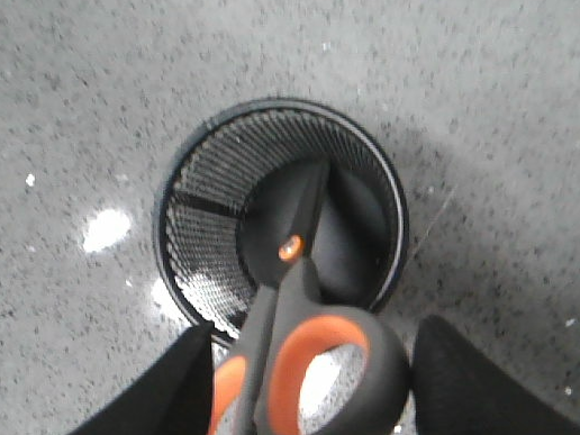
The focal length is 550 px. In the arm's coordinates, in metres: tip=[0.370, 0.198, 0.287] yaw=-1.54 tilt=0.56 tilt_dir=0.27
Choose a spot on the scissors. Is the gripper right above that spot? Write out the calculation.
Scissors: pixel (288, 327)
Going straight down, the gripper lands at: (328, 355)
Gap right in the picture: about -0.011 m
Gap up in the picture: about 0.006 m
Picture right, in the arm's axes = (cos(yaw), sin(yaw)) = (cos(-1.54), sin(-1.54)) = (0.031, -1.000)
Picture up, in the arm's axes = (-sin(yaw), cos(yaw)) = (1.000, 0.031)
Move = gap right * picture right + gap up * picture up = -0.011 * (0.031, -1.000) + 0.006 * (1.000, 0.031) = (0.006, 0.011) m
Goal = tip + move = (0.370, 0.198) + (0.006, 0.011) = (0.376, 0.209) m
Distance to move = sqrt(0.006^2 + 0.011^2) = 0.013 m
Lined up (within 0.02 m)? 0.013 < 0.02, so yes
